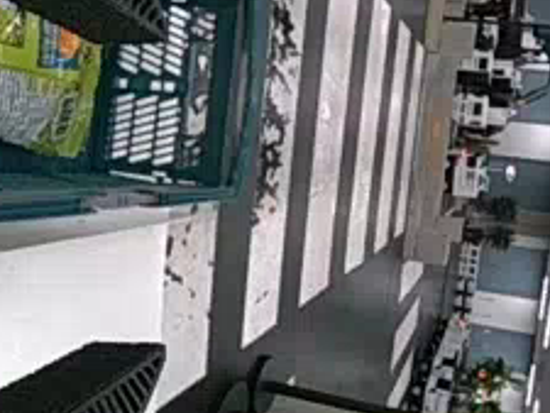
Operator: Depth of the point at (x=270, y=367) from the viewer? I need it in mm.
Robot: 3038 millimeters
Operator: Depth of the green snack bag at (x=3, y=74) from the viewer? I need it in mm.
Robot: 394 millimeters
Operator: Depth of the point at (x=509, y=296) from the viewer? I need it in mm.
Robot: 13247 millimeters
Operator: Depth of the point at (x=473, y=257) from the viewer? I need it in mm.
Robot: 13472 millimeters
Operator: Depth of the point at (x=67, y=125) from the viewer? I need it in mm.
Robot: 490 millimeters
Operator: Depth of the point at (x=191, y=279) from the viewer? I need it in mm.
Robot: 2201 millimeters
